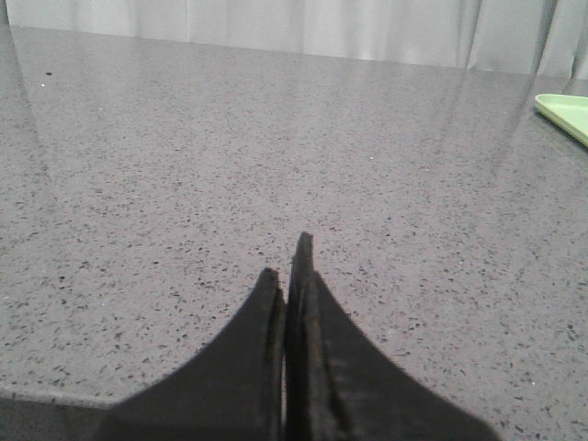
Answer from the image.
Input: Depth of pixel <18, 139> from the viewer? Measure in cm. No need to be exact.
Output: It's about 35 cm away.
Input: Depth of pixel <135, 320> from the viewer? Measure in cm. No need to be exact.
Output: It's about 20 cm away.
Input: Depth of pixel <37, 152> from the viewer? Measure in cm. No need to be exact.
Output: It's about 33 cm away.
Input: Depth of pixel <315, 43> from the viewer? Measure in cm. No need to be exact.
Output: It's about 72 cm away.
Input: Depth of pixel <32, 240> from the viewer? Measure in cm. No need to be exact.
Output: It's about 24 cm away.
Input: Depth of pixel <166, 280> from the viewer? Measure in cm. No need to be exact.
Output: It's about 22 cm away.
